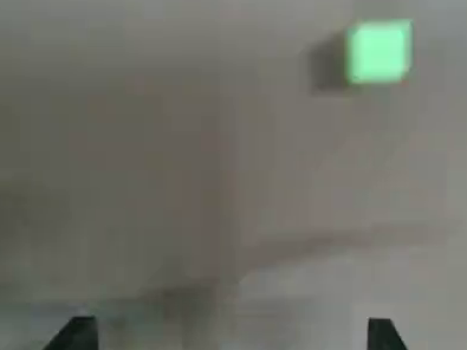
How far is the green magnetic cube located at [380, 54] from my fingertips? 0.122 meters
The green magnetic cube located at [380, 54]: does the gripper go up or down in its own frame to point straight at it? up
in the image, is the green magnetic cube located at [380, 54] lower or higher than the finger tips higher
